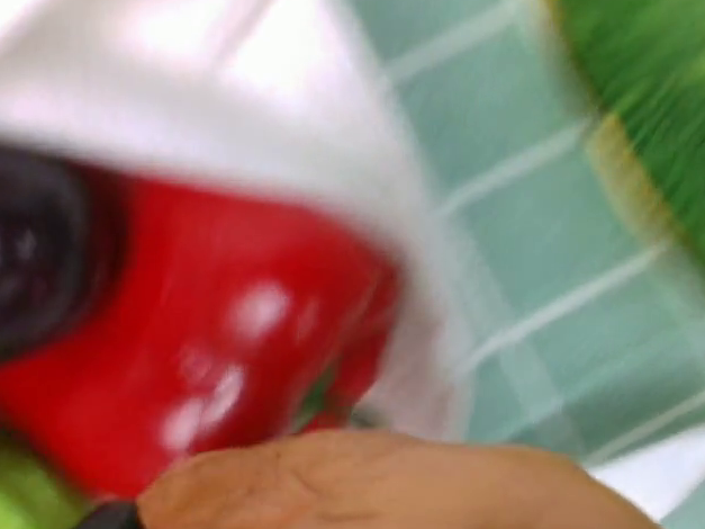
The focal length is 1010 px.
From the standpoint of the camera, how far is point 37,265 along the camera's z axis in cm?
17.8

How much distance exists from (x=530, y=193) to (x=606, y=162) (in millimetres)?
23

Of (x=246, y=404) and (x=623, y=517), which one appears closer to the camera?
(x=623, y=517)

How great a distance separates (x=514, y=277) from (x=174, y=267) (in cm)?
11.0

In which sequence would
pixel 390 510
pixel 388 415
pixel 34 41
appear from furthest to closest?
1. pixel 388 415
2. pixel 34 41
3. pixel 390 510

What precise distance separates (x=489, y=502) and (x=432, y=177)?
177mm

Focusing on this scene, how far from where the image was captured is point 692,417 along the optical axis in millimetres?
266

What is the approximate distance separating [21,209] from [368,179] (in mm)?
63

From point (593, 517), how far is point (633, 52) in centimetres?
19.9

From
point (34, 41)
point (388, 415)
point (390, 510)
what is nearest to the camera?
point (390, 510)

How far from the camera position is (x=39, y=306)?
0.182m

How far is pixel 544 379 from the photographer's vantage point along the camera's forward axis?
267mm

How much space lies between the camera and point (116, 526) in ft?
0.352

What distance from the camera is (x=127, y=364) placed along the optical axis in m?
0.198

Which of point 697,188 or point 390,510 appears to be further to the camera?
point 697,188

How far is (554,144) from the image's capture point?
0.922ft

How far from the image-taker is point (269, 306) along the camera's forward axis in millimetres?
193

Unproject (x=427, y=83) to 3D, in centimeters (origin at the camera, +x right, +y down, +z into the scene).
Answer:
(2.1, -5.0, 28.5)

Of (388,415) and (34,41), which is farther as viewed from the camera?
(388,415)

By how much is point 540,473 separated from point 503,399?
0.153 metres

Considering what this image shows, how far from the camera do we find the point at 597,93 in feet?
0.929

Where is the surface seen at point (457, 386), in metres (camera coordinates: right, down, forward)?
(0.027, 0.032, 0.264)

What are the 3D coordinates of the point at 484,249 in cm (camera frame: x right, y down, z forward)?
(3.6, -0.4, 27.5)
